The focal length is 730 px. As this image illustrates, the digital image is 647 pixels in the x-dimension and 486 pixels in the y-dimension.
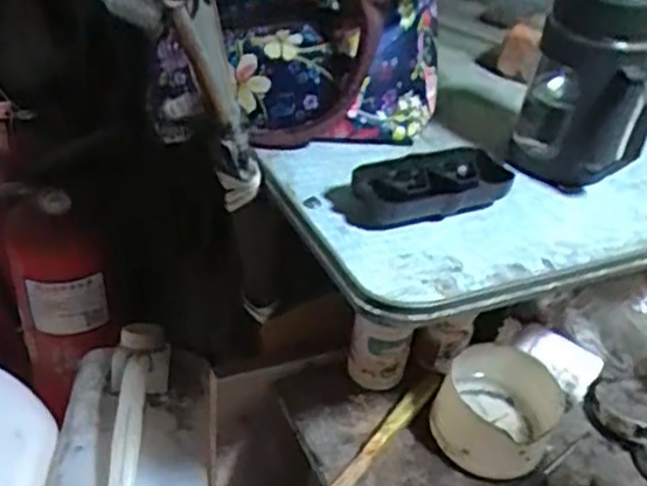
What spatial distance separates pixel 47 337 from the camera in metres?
0.828

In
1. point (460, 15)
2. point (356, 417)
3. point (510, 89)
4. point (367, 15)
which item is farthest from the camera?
point (460, 15)

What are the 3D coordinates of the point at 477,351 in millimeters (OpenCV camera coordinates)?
(125, 89, 611)

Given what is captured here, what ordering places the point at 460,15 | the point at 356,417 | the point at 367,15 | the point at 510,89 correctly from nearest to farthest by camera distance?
the point at 367,15 → the point at 356,417 → the point at 510,89 → the point at 460,15

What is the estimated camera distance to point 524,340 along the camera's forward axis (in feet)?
2.105

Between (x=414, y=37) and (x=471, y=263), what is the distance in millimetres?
196

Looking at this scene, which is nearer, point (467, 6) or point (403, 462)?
point (403, 462)

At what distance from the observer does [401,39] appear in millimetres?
566

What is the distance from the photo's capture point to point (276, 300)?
610 millimetres

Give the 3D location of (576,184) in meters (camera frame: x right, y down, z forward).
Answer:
(0.190, -0.044, 0.576)

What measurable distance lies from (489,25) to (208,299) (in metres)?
0.480

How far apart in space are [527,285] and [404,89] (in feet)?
0.638

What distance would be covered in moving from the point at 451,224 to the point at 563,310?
0.627ft

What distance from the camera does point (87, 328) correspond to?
835 millimetres

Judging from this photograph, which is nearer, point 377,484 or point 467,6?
point 377,484

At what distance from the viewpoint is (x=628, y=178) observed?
594 millimetres

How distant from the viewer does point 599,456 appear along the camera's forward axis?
2.024 feet

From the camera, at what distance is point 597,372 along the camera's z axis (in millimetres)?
648

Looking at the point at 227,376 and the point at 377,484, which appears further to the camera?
the point at 227,376

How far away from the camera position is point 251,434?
68.6cm

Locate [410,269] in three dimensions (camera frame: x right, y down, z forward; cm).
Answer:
(5.4, 1.7, 46.9)

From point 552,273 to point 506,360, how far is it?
14.7 centimetres

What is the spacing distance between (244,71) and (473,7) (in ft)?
1.490
